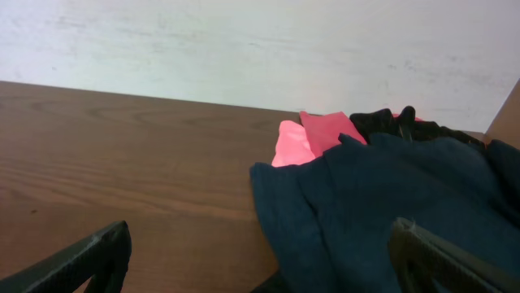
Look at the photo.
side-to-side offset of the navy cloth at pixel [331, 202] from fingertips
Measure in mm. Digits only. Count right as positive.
90

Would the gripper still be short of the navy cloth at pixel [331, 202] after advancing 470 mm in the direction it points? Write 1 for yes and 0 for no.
0

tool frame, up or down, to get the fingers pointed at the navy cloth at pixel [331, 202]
down

